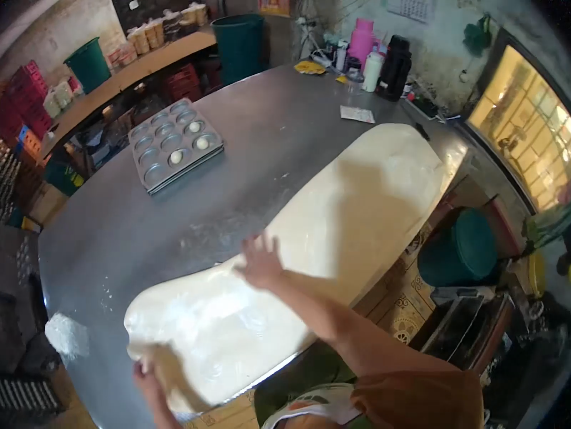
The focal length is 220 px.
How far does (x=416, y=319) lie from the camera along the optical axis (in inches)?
50.87

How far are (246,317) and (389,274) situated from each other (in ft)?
3.958

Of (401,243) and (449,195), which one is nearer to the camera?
(401,243)

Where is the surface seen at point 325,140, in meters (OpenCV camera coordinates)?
(0.224, -0.412, 1.160)

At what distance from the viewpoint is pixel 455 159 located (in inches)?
35.61

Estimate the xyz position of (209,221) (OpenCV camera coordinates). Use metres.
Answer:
(-0.251, 0.023, 0.696)

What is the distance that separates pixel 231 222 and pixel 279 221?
0.155 m

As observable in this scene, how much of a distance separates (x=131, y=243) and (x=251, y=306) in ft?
1.555

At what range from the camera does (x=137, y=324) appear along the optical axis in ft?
1.628

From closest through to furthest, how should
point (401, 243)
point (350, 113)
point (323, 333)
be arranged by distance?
point (323, 333) → point (401, 243) → point (350, 113)

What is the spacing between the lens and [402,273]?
139.6 centimetres

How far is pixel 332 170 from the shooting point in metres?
0.754

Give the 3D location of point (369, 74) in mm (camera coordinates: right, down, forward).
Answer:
(442, -721, 903)

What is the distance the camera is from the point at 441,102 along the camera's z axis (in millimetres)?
1002

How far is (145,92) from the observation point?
1.967m

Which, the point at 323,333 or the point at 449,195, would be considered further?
the point at 449,195

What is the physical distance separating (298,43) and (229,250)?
5.043ft

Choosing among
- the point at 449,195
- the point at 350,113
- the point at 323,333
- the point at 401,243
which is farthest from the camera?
the point at 449,195

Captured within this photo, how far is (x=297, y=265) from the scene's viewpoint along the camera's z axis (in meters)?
0.607

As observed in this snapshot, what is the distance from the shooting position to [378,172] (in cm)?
73.4

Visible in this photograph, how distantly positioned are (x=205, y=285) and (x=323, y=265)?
1.129 ft

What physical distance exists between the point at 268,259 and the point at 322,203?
0.250m

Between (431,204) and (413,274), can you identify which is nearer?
(431,204)
